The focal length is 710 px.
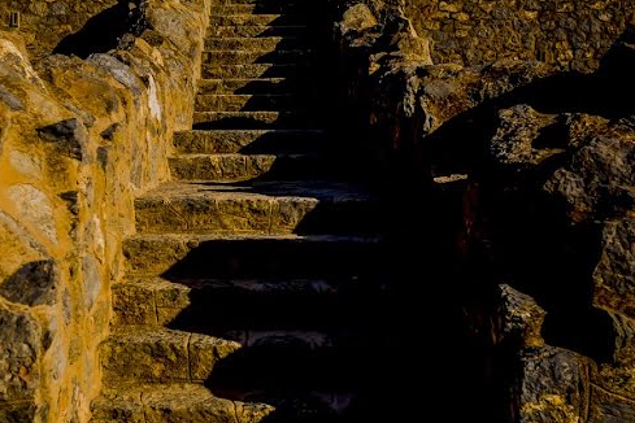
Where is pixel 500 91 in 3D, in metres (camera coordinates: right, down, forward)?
(1.02, -0.68, 4.07)

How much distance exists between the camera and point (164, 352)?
10.7ft

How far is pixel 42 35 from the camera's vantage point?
10775mm

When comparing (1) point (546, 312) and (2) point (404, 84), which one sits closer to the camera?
(1) point (546, 312)

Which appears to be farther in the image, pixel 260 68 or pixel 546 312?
pixel 260 68

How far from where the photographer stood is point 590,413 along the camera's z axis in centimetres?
239

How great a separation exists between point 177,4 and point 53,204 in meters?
5.23

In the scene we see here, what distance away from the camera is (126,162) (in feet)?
13.2

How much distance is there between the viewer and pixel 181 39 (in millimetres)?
6738

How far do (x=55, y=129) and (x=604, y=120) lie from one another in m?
2.38

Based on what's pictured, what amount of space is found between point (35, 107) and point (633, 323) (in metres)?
2.52

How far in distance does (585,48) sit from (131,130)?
8.56 m

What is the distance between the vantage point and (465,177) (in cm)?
346

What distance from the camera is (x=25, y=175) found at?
9.23 feet

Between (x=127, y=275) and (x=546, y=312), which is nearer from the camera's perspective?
(x=546, y=312)

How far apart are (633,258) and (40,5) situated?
34.2 ft

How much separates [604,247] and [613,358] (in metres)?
0.38

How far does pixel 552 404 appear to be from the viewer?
2.37 m

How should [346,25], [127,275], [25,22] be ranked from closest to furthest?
[127,275] → [346,25] → [25,22]

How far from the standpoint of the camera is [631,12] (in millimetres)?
10753

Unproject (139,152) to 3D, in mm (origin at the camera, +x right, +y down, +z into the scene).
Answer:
(-1136, -377, 4399)

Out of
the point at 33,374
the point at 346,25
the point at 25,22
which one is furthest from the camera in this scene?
the point at 25,22

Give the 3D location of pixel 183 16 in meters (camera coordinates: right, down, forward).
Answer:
(-1.41, -2.06, 7.27)
